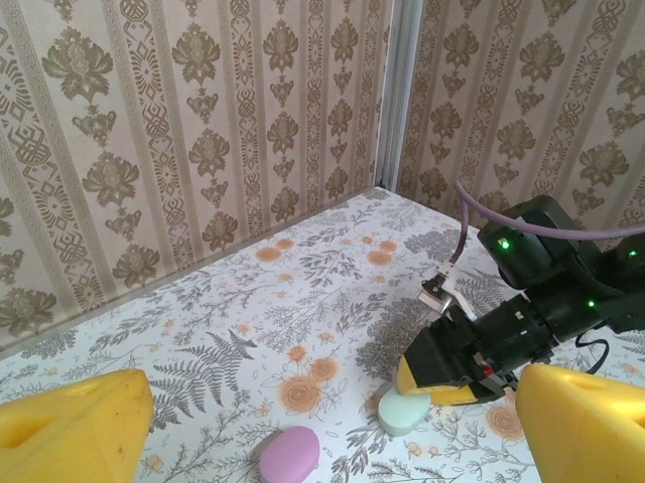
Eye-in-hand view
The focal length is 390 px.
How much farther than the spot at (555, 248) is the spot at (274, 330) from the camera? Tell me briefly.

About 184 mm further away.

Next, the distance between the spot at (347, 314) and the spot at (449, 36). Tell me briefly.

roughly 536 mm

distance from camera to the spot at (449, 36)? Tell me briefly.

Looks like 703 mm.

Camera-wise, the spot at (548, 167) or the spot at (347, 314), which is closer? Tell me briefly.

That's the spot at (347, 314).

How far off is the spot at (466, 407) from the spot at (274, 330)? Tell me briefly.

Around 242 mm.

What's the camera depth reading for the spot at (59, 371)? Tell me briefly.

Estimated at 441 mm.

